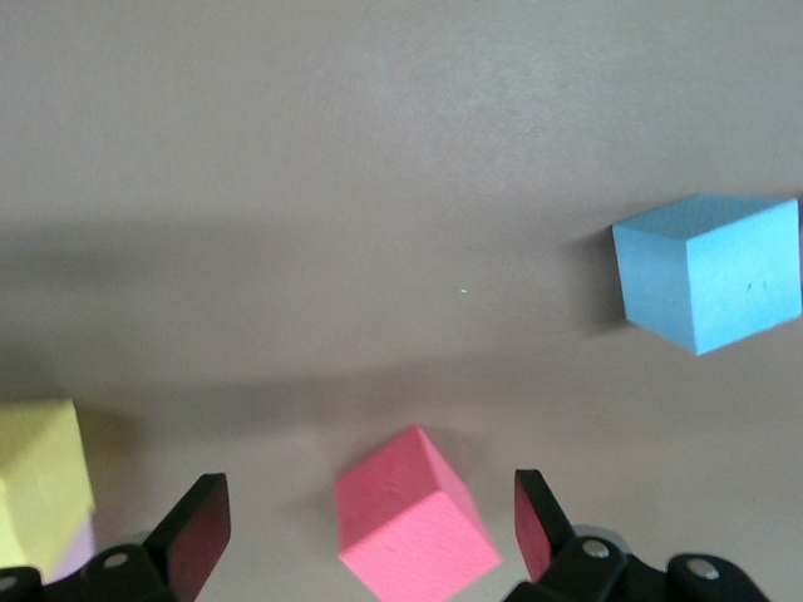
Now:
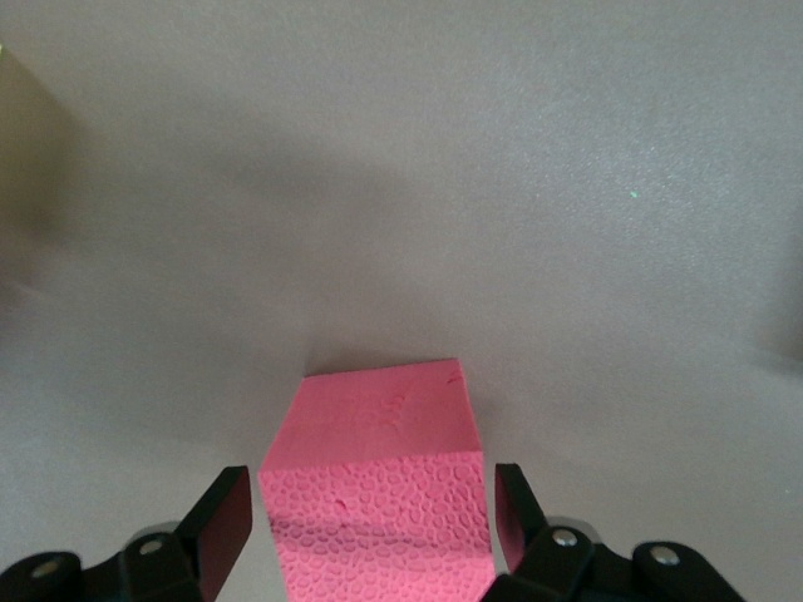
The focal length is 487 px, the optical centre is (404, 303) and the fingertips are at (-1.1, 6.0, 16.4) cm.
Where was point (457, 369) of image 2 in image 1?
[417, 433]
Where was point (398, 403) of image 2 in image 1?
[392, 474]
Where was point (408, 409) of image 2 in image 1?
[399, 477]
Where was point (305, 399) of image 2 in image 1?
[343, 495]
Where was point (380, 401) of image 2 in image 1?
[382, 478]
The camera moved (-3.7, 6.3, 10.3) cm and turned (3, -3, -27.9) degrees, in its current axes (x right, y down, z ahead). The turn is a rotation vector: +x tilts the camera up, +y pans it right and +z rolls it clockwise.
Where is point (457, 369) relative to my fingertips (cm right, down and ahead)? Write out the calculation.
Match in image 1: (417, 433)
Lens distortion: small
Without the rotation = (417, 433) rotated by (-3, 3, 27.9) degrees = (372, 457)
Parallax in y = 457 − 369 = 88 px
Pixels from centre = 457 − 303 = 154 px
Depth = (focal length × move down − pixels from centre × move ahead) / parallax = (487 × 6.3 − 154 × 10.3) / 88 = (3068.1 − 1586.2) / 88 = 1481.9 / 88 = 16.8 cm
Right of the camera = (x − centre x) × depth / focal length = (457 − 404) × 16.8 / 487 = 1.8 cm
Down from the camera = (y − centre y) × depth / focal length = (369 − 303) × 16.8 / 487 = 2.3 cm
Offset = (right, down, depth) − fingertips = (1.8, 2.3, 16.8) − (-1.1, 6.0, 16.4) = (2.9, -3.7, 0.4) cm
Between the fingers? no
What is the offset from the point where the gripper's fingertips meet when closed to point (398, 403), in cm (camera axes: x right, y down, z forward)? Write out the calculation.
Match in image 1: (392, 474)
Lens distortion: small
Without the rotation = (392, 474) rotated by (-3, 3, 27.9) degrees = (331, 481)
Parallax in y = 481 − 403 = 78 px
Pixels from centre = 481 − 303 = 178 px
Depth = (focal length × move down − pixels from centre × move ahead) / parallax = (487 × 6.3 − 178 × 10.3) / 78 = (3068.1 − 1833.4) / 78 = 1234.7 / 78 = 15.8 cm
Right of the camera = (x − centre x) × depth / focal length = (398 − 404) × 15.8 / 487 = -0.2 cm
Down from the camera = (y − centre y) × depth / focal length = (403 − 303) × 15.8 / 487 = 3.2 cm
Offset = (right, down, depth) − fingertips = (-0.2, 3.2, 15.8) − (-1.1, 6.0, 16.4) = (0.9, -2.8, -0.6) cm
Between the fingers? no
